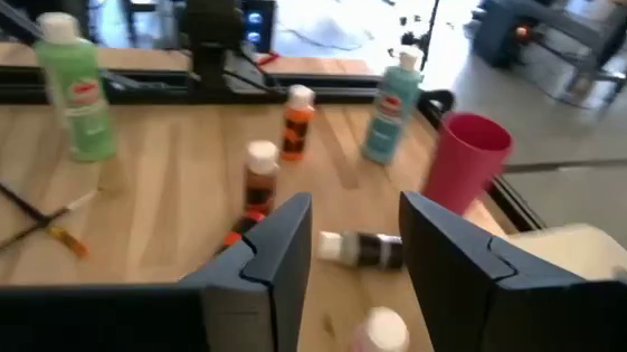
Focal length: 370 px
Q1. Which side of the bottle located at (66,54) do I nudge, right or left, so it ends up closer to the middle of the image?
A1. left

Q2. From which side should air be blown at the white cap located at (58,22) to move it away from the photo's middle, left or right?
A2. right

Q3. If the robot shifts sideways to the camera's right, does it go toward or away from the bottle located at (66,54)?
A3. away from

